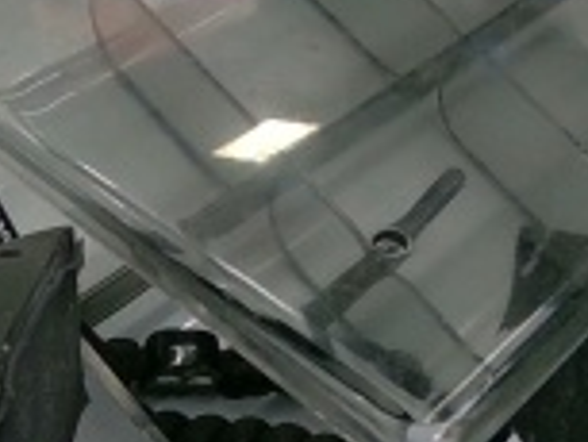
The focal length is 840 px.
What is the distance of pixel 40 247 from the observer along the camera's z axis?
9.7 centimetres

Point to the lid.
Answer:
(224, 32)

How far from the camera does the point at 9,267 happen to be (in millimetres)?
92

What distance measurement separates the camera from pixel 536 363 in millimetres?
82

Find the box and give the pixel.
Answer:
[301, 71]

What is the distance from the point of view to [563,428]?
0.091 m

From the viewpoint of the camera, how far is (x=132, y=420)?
0.094 m
